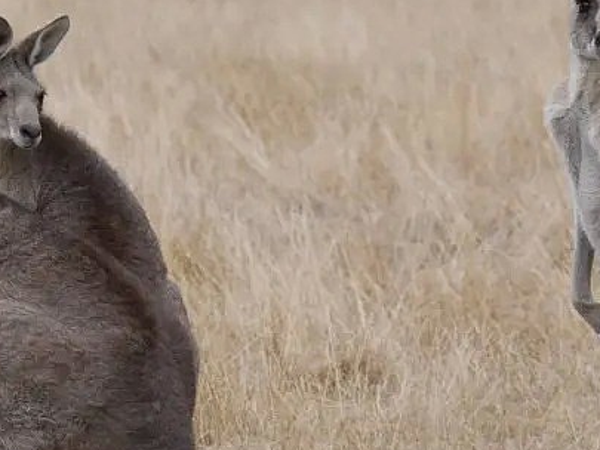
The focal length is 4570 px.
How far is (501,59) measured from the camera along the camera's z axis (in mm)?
21555

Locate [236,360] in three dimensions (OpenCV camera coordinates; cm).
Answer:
(-19, 41, 1370)

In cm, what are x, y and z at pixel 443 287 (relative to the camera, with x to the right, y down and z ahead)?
(47, 20, 1485)

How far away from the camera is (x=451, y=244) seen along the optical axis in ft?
52.9

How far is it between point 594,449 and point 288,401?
99cm

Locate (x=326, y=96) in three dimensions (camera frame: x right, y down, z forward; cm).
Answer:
(12, -56, 1994)

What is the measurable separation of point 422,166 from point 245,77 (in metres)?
3.04

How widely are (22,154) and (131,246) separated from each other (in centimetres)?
48

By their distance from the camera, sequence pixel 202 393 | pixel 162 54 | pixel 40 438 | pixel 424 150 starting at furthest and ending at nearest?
pixel 162 54 > pixel 424 150 > pixel 202 393 > pixel 40 438

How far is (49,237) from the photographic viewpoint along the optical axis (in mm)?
9753

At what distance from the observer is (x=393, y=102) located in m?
19.5

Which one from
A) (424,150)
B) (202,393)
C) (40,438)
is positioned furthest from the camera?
(424,150)

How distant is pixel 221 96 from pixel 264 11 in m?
4.82

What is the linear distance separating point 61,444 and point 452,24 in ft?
47.9

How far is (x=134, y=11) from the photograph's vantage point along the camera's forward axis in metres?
24.0

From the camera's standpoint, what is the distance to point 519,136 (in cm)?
1850

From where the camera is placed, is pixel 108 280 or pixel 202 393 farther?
pixel 202 393

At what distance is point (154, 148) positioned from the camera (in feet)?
57.1

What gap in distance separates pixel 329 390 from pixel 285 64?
24.6ft

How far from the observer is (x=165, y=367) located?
9384 mm

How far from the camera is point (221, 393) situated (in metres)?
13.2

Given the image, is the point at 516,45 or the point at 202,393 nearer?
the point at 202,393

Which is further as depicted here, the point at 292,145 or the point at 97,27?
the point at 97,27
